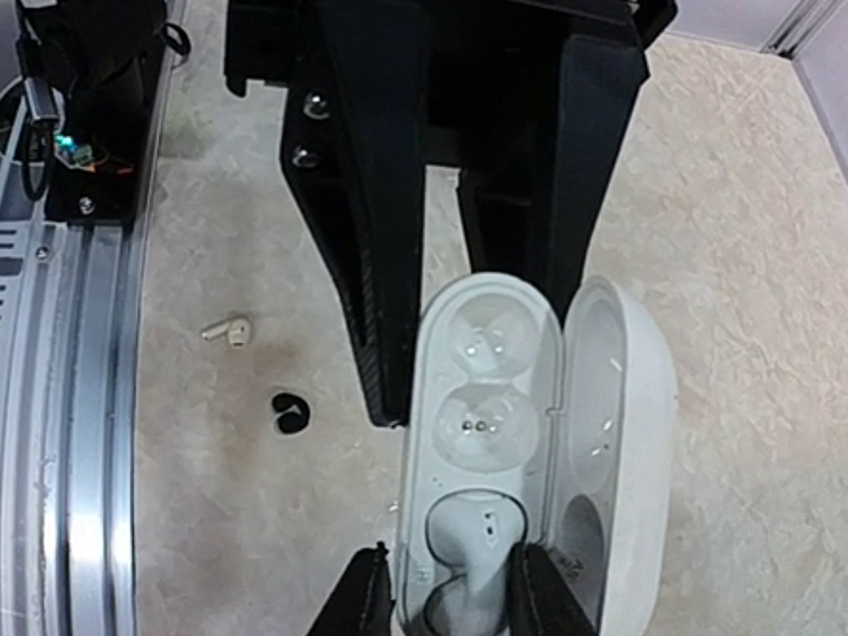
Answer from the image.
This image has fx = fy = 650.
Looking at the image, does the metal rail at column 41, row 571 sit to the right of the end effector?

No.

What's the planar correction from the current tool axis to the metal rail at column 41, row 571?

24.1 cm to the left; 22.2 cm down.

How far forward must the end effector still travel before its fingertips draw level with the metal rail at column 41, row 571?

13.3 cm.

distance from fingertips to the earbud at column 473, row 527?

1.1 cm.

